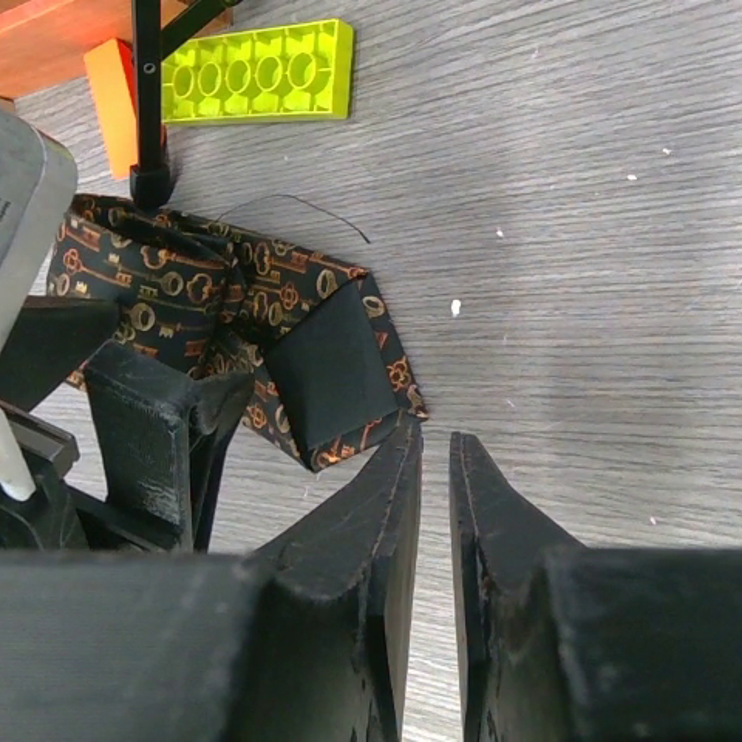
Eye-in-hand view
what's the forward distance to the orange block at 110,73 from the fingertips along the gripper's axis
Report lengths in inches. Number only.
7.8
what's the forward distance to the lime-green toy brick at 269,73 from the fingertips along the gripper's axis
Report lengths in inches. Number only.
6.7
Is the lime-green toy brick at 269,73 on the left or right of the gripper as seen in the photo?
left
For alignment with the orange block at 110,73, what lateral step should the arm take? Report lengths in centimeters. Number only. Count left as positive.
+14.1
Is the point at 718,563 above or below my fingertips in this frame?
below
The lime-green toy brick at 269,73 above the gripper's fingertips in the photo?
yes
